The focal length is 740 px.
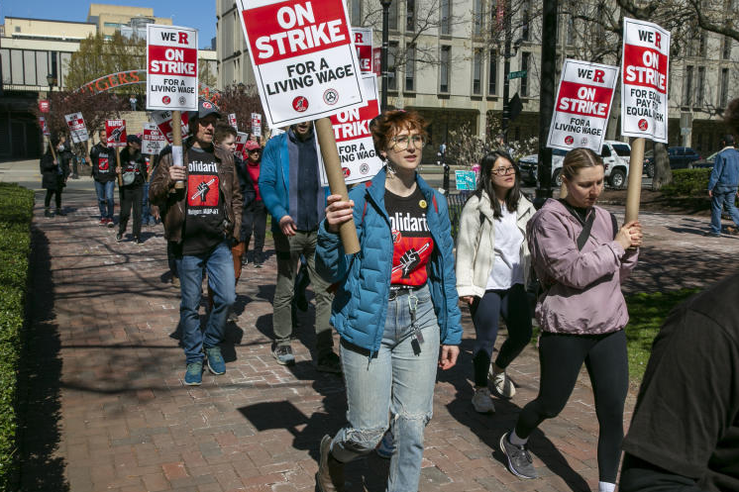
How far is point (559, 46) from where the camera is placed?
2018 inches

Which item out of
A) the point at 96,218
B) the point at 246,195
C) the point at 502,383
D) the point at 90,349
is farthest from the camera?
the point at 96,218

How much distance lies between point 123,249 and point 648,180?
26011 mm

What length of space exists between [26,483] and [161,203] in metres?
2.29

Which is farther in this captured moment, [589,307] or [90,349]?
[90,349]

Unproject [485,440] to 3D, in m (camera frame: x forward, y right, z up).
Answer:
(4.97, 0.78, -1.30)

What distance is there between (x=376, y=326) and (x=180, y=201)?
2855 mm

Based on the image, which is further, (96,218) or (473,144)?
(473,144)

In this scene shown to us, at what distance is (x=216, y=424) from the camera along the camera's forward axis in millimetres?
5188

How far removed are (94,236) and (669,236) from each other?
11.8 meters

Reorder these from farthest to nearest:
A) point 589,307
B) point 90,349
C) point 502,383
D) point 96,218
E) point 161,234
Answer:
1. point 96,218
2. point 161,234
3. point 90,349
4. point 502,383
5. point 589,307

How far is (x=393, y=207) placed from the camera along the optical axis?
370 centimetres

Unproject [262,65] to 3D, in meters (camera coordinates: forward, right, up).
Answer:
(3.63, -0.52, 0.88)

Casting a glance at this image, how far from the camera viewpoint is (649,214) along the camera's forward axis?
20.3 m

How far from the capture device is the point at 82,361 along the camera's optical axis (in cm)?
666

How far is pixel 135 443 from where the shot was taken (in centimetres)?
488

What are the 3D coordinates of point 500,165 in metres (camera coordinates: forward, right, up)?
(5.20, 0.92, 0.56)

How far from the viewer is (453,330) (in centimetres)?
379

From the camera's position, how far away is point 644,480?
4.78 feet

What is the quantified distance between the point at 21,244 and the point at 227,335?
9.33ft

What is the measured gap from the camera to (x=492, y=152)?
5.30 metres

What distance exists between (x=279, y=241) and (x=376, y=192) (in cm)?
294

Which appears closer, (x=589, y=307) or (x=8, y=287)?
(x=589, y=307)
